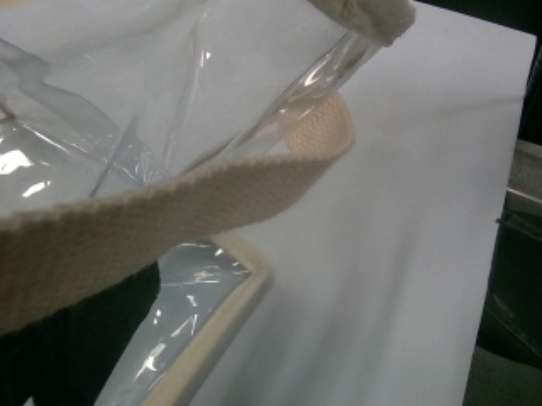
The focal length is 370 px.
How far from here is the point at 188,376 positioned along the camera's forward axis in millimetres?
150

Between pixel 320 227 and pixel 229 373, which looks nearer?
pixel 229 373

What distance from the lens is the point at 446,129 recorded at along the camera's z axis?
0.314 meters

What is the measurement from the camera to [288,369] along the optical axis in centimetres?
16.5

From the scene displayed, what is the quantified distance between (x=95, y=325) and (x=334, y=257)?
0.160m

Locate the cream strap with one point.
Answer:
[136, 222]

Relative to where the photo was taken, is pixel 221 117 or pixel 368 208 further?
pixel 221 117

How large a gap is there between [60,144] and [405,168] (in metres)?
0.246

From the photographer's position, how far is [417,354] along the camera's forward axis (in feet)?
0.575

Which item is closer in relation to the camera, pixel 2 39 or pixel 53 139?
pixel 53 139

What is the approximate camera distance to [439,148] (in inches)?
11.56

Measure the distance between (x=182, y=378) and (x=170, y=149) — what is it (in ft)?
0.536

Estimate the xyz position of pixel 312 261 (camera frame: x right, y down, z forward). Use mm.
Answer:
(24, 33, 207)

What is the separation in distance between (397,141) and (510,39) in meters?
0.326

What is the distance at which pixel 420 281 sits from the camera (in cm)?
20.4

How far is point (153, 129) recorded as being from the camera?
27.7 cm

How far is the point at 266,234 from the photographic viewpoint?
0.217 metres

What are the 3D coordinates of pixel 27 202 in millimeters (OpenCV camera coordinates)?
(-142, 0, 219)
